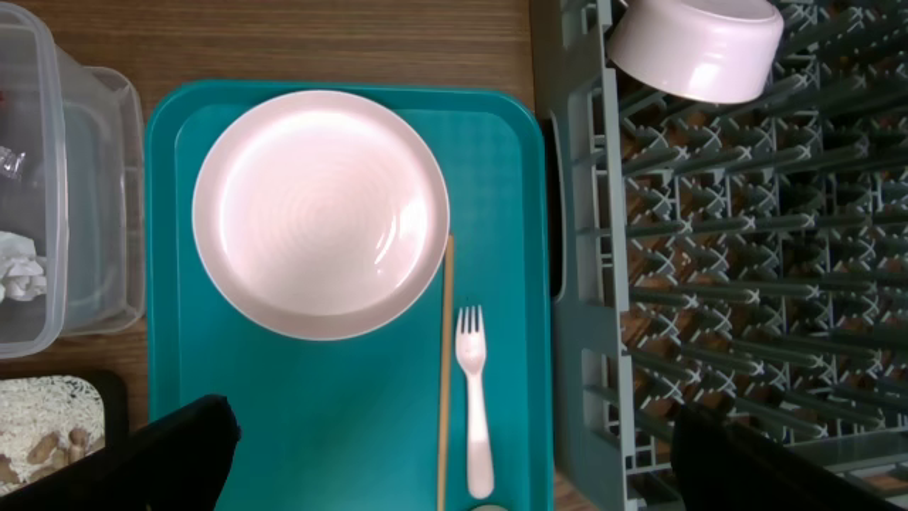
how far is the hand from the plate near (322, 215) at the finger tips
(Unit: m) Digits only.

0.291

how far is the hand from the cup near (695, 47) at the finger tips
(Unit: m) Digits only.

0.323

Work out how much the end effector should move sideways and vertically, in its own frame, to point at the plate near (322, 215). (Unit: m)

0.103 to the left / 0.057 down

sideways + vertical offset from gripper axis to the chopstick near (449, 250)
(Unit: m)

0.005 to the left / 0.089 down

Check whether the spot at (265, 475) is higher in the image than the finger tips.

no

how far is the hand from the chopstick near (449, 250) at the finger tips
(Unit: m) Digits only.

0.283

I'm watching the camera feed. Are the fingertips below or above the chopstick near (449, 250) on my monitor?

below

